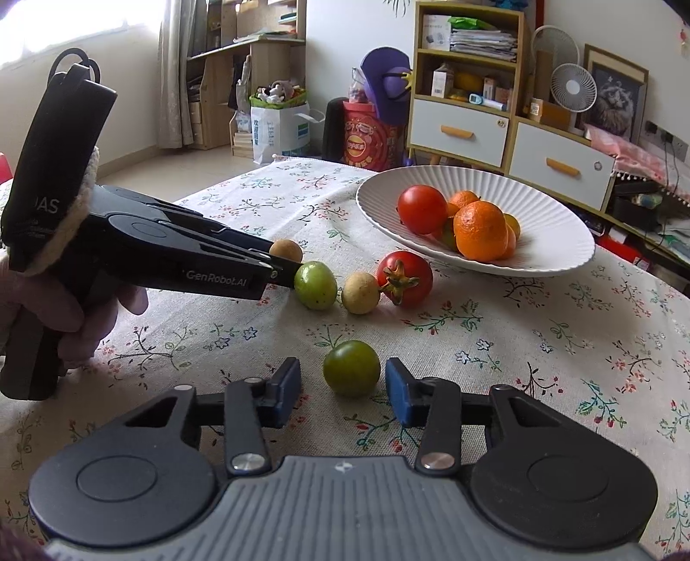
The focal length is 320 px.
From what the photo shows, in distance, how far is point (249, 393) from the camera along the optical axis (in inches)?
3.42

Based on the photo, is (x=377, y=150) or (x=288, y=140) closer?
(x=377, y=150)

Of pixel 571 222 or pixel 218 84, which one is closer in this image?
pixel 571 222

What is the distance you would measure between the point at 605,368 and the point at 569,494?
0.185m

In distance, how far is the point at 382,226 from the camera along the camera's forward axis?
207mm

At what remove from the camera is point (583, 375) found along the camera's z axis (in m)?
0.157

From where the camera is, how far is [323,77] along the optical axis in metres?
1.436

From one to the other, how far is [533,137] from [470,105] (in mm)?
241

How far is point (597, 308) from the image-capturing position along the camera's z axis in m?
0.211

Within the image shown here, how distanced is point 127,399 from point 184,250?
97 millimetres

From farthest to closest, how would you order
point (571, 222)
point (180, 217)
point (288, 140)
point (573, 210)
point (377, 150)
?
point (288, 140) → point (377, 150) → point (573, 210) → point (571, 222) → point (180, 217)

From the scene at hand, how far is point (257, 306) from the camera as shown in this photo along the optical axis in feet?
0.677

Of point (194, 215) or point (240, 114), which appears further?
point (240, 114)

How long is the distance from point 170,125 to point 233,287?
7.415 ft

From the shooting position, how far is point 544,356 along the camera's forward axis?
16.8 centimetres

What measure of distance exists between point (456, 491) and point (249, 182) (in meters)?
0.423

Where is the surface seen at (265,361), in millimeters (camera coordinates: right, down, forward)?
(-43, 38, 171)

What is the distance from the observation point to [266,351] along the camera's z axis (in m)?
0.176

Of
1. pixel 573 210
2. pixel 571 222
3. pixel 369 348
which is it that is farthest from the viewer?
pixel 573 210

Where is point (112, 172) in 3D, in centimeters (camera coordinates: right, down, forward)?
(-158.0, -82.5, 167.4)

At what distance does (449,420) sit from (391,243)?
0.214 m

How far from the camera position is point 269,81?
4.735 ft

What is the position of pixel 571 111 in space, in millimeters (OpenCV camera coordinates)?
(786, -622, 757)
